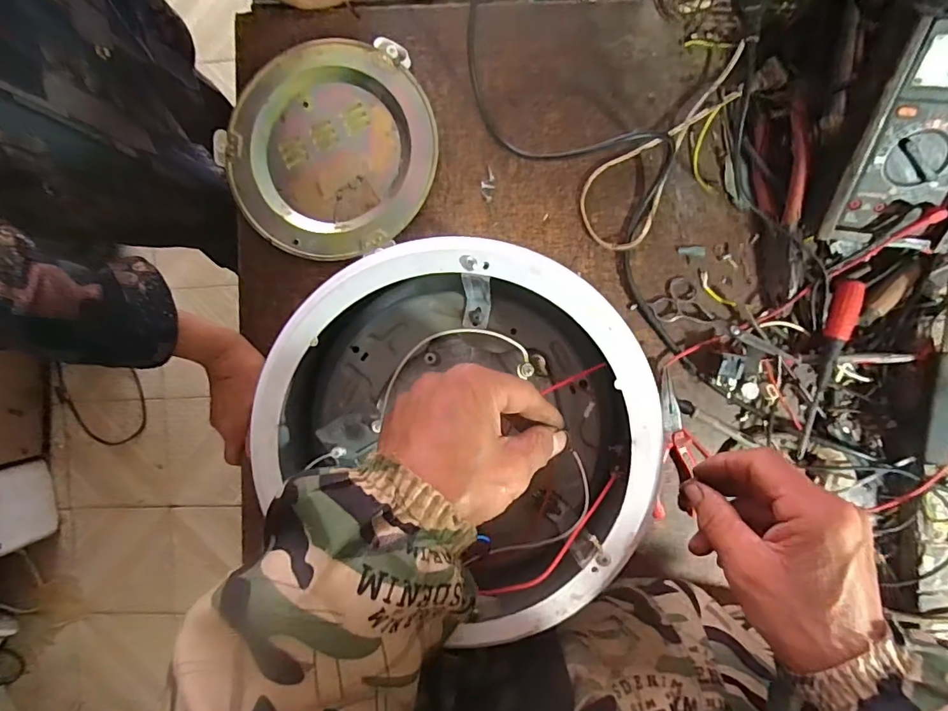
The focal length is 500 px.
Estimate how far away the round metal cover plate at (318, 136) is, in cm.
48.1
